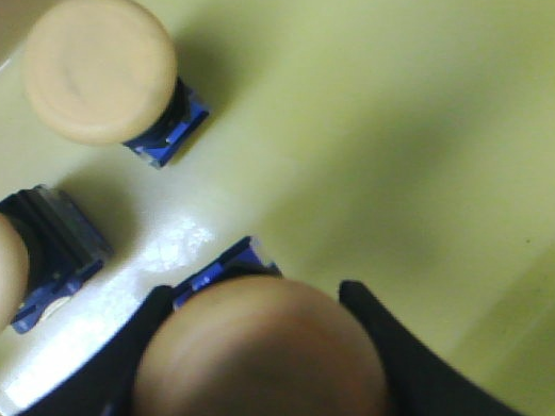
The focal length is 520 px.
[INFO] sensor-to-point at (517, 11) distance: 20.6cm.
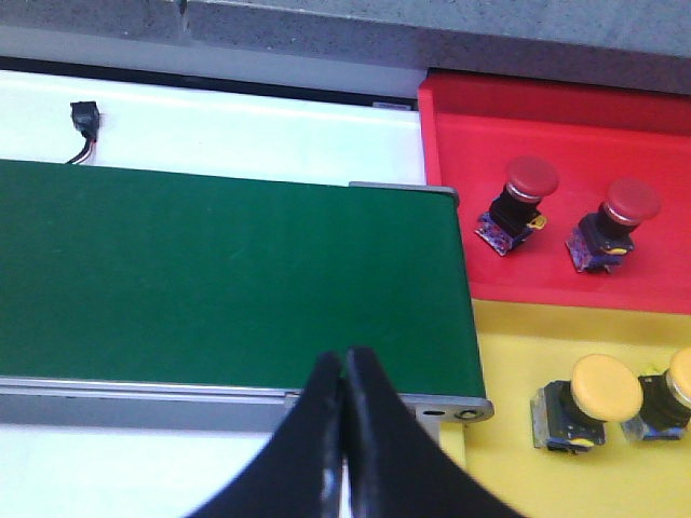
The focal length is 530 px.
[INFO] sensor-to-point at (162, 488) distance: 31.0cm.
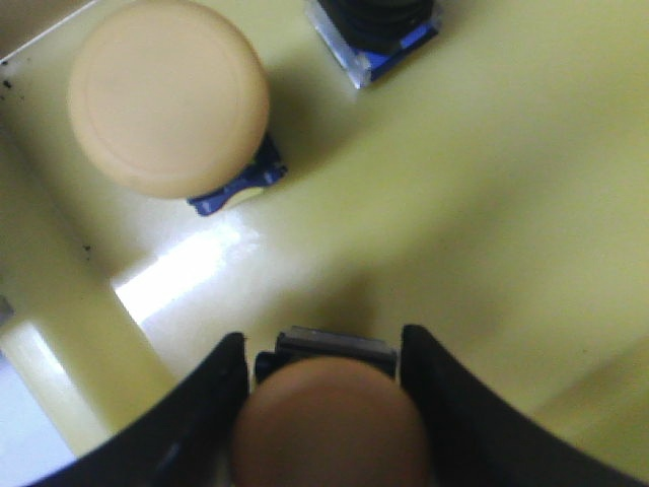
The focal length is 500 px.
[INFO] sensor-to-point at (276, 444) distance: 8.8cm.
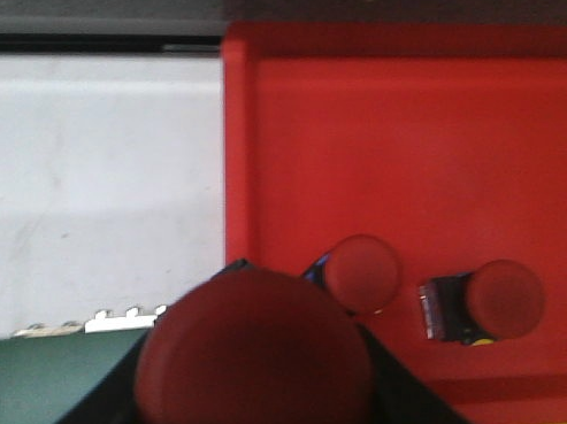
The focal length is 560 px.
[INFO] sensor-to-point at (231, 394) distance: 7.9cm.
